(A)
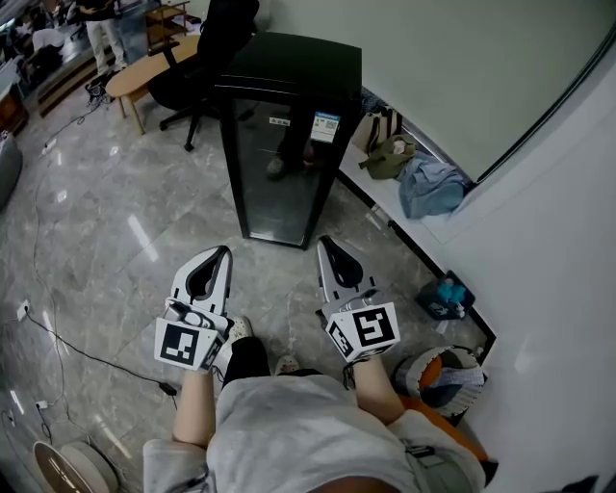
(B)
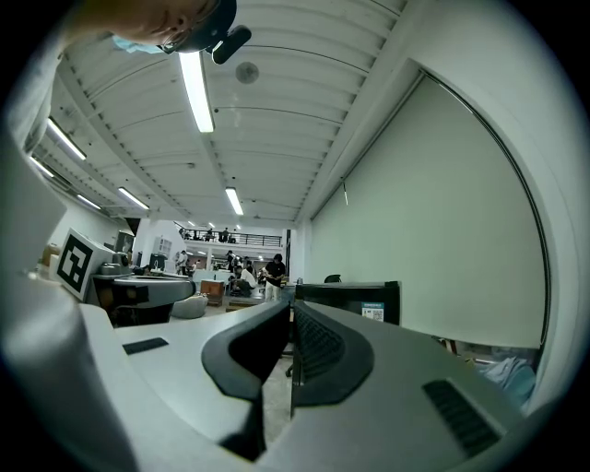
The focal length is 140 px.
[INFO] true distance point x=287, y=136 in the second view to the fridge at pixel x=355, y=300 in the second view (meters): 2.11
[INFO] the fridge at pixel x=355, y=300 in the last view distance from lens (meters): 0.40
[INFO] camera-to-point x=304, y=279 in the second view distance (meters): 3.29
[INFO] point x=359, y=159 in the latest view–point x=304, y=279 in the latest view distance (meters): 2.76
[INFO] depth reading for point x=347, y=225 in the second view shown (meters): 1.94
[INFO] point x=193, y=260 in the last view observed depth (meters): 4.90
